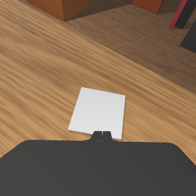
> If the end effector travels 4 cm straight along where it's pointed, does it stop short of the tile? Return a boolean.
true
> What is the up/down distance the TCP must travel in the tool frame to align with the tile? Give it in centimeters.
up 0.4
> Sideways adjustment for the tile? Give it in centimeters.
left 1.3
